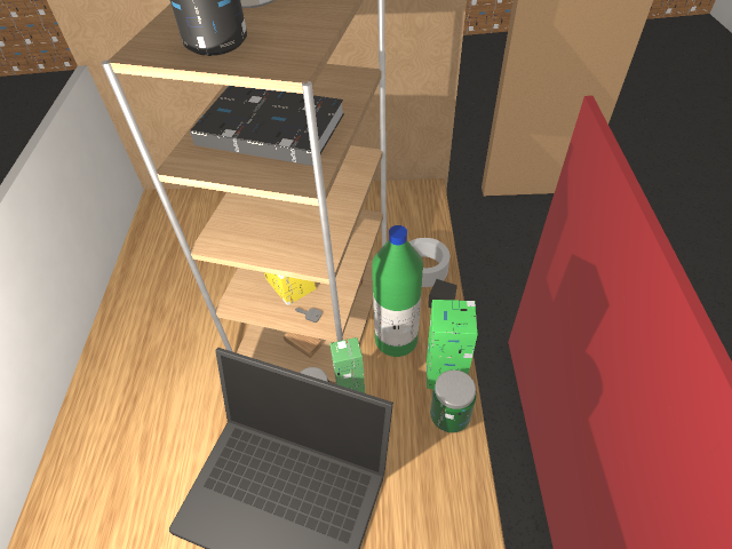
### Who's closer to the camera, the block at (303, 343) or the box at (451, 337)?
The closer one is the box.

### How much distance lies between the spot at pixel (342, 413) and the cube at (442, 292), point to point in m? Roughly is fine.
Close to 0.38 metres.

### closer one? the cube at (442, 292) / the spot at pixel (342, 413)
Pretty sure it's the spot at pixel (342, 413).

### How far off is the spot at pixel (241, 452) from whoever took this picture in m? Roughly is fine.
0.94 metres from the camera.

